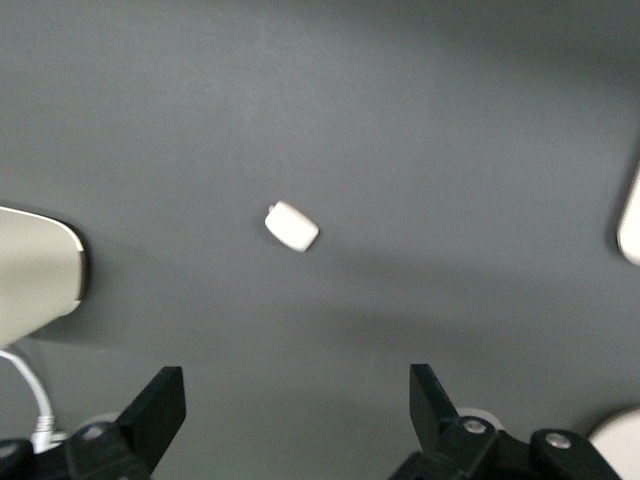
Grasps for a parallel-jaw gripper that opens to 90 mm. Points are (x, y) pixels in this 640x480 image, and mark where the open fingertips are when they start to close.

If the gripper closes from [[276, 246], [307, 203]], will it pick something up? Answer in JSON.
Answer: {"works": true}

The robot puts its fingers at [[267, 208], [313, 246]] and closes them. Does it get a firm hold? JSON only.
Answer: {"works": true}

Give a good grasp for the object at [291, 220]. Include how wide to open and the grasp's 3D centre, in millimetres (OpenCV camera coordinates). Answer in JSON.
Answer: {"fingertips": [[278, 243], [306, 206]], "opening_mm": 59, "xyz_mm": [-39, -24, 494]}

